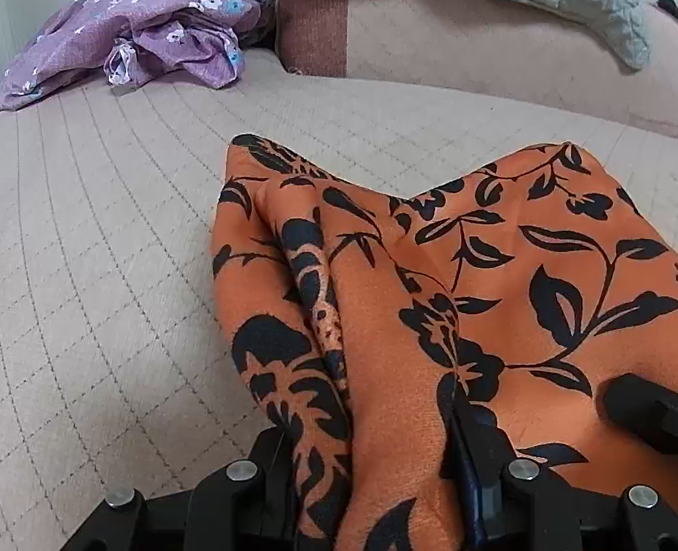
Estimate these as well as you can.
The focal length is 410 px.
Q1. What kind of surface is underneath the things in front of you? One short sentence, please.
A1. It is a pale beige padded surface with diamond-pattern stitching.

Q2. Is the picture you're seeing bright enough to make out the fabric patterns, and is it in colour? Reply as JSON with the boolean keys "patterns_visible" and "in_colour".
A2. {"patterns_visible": true, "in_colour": true}

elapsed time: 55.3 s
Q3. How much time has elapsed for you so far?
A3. 55.3 seconds

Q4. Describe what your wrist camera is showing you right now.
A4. Black gripper fingers are at the bottom of the view, around a bunched orange fabric with a black floral and leaf pattern. Behind it is a pale, diamond-stitched padded surface, with a crumpled purple patterned fabric at the upper left. Along the top there is a beige and brown cushioned area with part of a pale grey-green item at the upper right.

Q5. Tell me which of the point at (274,299) and the orange floral garment at (512,284) is more distant from the lens. Tell me briefly.
A5. The orange floral garment at (512,284), I'd say.

